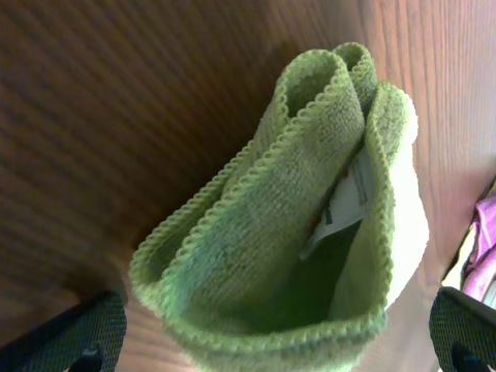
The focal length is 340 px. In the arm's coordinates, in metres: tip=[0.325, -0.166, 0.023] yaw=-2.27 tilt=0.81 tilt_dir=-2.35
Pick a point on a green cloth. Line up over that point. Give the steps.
Green cloth: at (262, 310)
Spot straight below the gripper: (265, 303)
Gap right in the picture ≈ -0.001 m
Gap up in the picture ≈ -0.002 m
Picture right, in the arm's axes = (cos(yaw), sin(yaw)) = (cos(-2.27), sin(-2.27)) = (-0.644, -0.765)
Picture up, in the arm's axes = (-sin(yaw), cos(yaw)) = (0.765, -0.644)
Move = gap right × picture right + gap up × picture up = -0.001 × (-0.644, -0.765) + (-0.002) × (0.765, -0.644) = (-0.001, 0.002) m
New position = tip + move = (0.325, -0.166) + (-0.001, 0.002) = (0.324, -0.164) m
Length of the move = √((-0.001)² + 0.002²) = 0.002 m
Lined up to begin with (within 0.02 m)? 0.002 < 0.02, so yes
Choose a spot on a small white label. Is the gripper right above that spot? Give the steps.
Small white label: at (347, 206)
Spot straight below the gripper: (265, 303)
Gap right in the picture ≈ 0.028 m
Gap up in the picture ≈ 0.023 m
Picture right, in the arm's axes = (cos(yaw), sin(yaw)) = (cos(-2.27), sin(-2.27)) = (-0.644, -0.765)
Picture up, in the arm's axes = (-sin(yaw), cos(yaw)) = (0.765, -0.644)
Move = gap right × picture right + gap up × picture up = 0.028 × (-0.644, -0.765) + 0.023 × (0.765, -0.644) = (0.000, -0.036) m
New position = tip + move = (0.325, -0.166) + (0.000, -0.036) = (0.325, -0.202) m
Length of the move = √(0.000² + (-0.036)²) = 0.036 m
Lined up (within 0.02 m)? 0.036 ≥ 0.02, so no
